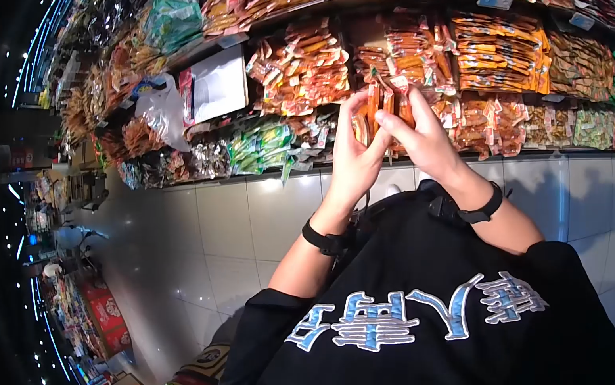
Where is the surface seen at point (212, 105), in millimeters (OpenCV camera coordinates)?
(-307, -268, 697)

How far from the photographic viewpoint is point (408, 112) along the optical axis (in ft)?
0.927

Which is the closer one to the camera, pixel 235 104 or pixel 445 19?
pixel 445 19

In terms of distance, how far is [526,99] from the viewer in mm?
553

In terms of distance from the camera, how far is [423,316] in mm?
191

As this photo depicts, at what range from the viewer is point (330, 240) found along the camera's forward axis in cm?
33.8

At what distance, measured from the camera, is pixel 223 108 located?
2.255 ft

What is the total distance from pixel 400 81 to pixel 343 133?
10.2 cm

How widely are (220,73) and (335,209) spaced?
0.610 m

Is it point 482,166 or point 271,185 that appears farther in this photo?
point 271,185

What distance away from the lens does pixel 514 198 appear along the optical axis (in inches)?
47.05

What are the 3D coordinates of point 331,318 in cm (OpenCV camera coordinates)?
(2.2, 13.5, 23.6)

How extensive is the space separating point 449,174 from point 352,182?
0.121 m

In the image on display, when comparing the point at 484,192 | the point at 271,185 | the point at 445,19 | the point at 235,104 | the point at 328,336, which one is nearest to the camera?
the point at 328,336

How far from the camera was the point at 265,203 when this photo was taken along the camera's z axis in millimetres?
1947

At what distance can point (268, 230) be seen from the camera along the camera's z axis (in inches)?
77.93

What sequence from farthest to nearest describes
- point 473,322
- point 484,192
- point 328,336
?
point 484,192 > point 328,336 > point 473,322

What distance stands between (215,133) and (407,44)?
35.24 inches

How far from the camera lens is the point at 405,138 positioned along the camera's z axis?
10.16 inches

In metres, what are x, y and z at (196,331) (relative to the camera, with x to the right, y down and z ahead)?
(-1.336, 1.548, 2.252)

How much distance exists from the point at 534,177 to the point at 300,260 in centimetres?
165.9

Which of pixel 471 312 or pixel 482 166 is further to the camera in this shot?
pixel 482 166

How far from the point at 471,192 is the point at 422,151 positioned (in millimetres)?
88
